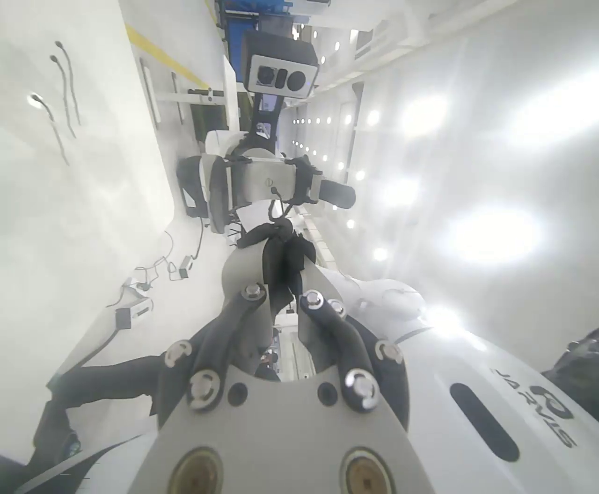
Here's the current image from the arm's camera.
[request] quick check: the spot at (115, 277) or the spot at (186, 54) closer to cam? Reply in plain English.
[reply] The spot at (115, 277).
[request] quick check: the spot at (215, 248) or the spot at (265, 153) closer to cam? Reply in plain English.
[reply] The spot at (265, 153).
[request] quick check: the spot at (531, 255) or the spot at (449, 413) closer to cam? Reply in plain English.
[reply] The spot at (449, 413).
